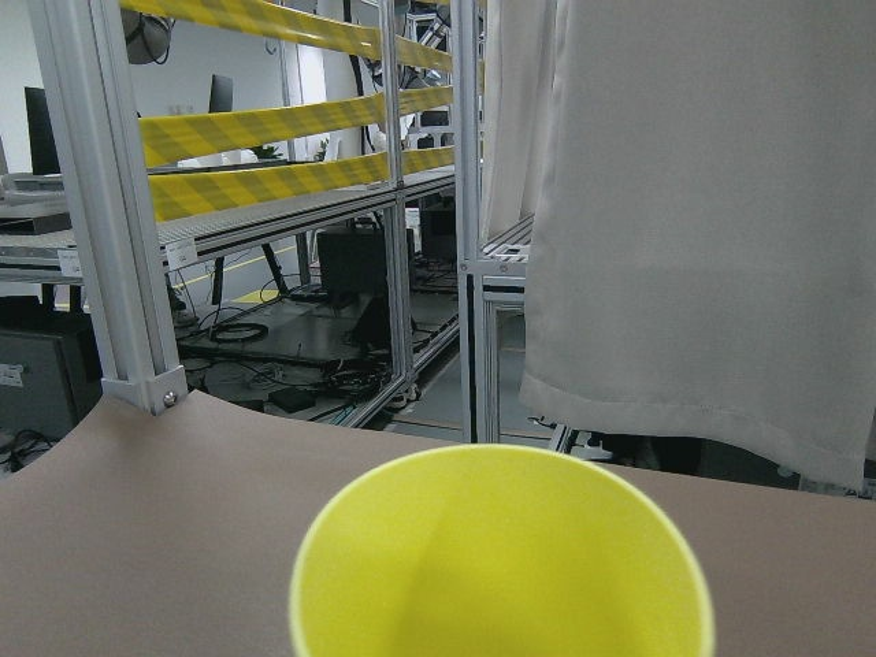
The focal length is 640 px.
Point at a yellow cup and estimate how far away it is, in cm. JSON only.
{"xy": [485, 550], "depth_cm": 16.8}
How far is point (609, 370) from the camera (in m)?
0.87
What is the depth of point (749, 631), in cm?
21.4
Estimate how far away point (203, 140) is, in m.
1.32
